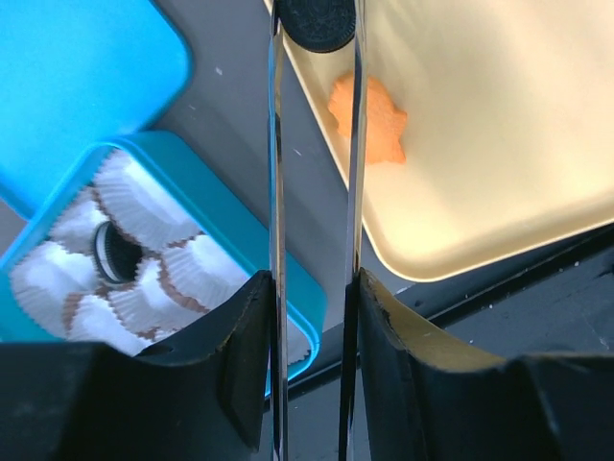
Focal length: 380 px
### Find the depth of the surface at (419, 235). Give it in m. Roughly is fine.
0.25 meters

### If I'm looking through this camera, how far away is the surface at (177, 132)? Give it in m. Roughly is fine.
0.26 meters

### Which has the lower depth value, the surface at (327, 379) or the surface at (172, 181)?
the surface at (172, 181)

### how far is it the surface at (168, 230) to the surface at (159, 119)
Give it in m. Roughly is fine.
0.08 meters

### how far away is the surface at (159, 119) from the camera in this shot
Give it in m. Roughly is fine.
0.25 meters

